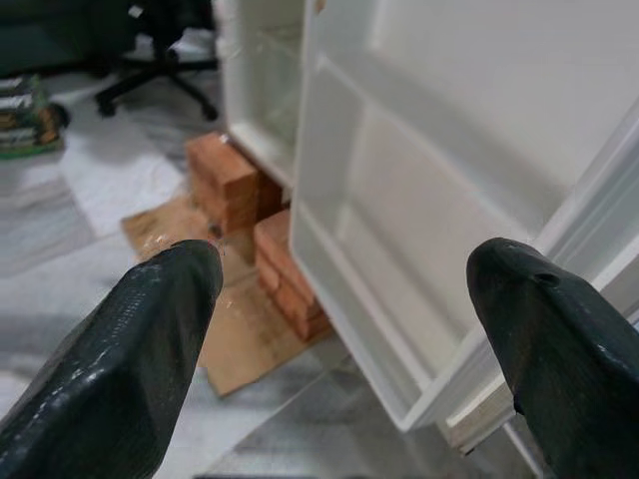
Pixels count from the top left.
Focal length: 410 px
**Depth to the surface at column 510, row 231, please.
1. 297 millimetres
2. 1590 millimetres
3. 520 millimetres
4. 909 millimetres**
1

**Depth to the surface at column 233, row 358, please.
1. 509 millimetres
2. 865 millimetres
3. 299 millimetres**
2

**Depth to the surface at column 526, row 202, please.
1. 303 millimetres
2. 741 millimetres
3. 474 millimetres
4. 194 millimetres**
1

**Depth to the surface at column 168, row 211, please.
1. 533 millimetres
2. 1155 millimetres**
2

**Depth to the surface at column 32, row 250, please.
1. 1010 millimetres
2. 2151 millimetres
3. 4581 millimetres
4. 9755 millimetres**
1

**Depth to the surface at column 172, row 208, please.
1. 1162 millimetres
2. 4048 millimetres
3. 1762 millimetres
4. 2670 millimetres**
1

